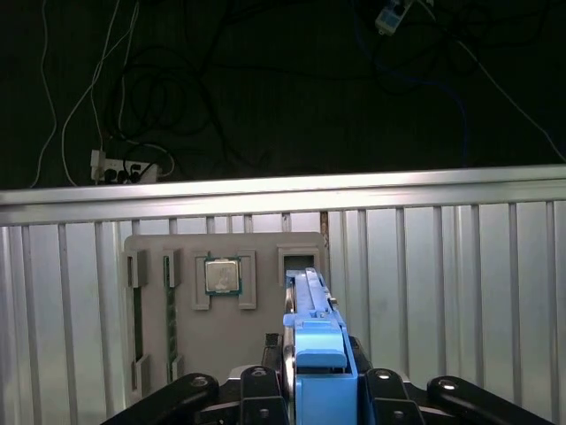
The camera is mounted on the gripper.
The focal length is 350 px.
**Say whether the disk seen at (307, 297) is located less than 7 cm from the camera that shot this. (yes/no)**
No

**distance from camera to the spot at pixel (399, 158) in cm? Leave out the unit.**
119.9

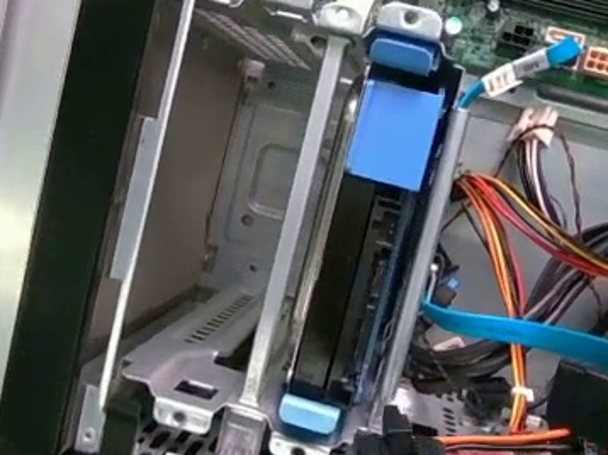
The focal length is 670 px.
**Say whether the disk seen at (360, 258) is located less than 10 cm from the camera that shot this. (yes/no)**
No

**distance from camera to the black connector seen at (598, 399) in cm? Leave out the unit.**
13.1

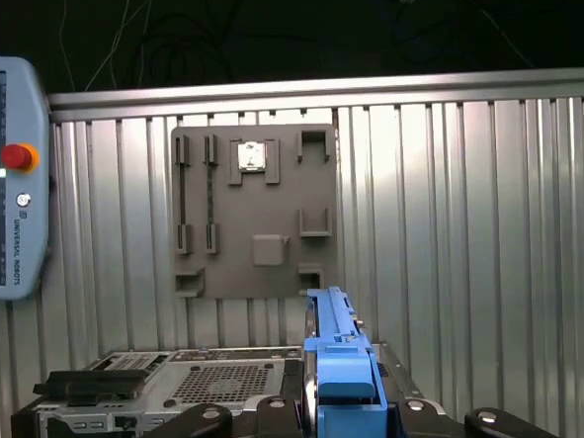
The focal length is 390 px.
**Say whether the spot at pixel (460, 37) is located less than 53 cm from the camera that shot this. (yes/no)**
No

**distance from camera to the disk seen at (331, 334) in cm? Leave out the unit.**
16.0

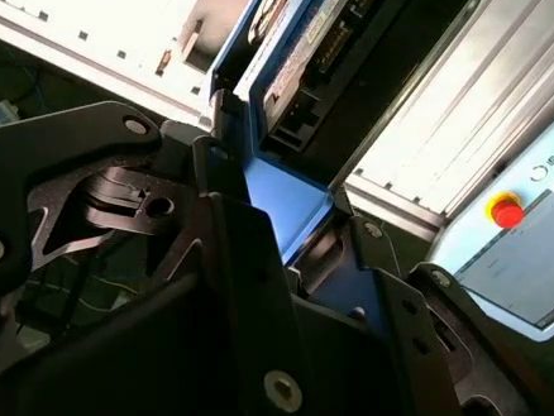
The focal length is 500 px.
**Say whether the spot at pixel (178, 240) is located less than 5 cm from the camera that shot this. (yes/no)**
No

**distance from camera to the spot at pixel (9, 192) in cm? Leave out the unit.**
7.4

